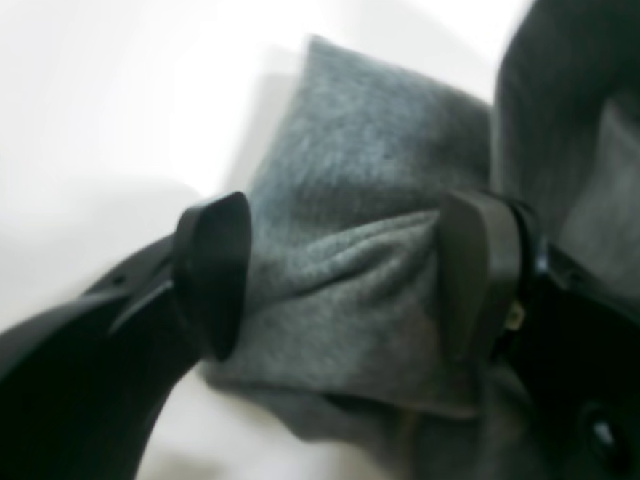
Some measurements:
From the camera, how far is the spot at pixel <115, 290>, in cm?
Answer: The depth is 7.5 centimetres.
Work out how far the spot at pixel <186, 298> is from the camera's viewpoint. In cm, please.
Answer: It's about 8.1 centimetres away.
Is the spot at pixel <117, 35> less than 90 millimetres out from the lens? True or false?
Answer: False.
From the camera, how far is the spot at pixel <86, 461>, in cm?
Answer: It's roughly 6.7 centimetres from the lens.
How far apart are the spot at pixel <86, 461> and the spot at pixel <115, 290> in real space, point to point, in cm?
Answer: It comes to 2.8 centimetres.
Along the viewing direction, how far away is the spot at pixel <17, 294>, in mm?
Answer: The spot at pixel <17, 294> sits about 116 millimetres away.
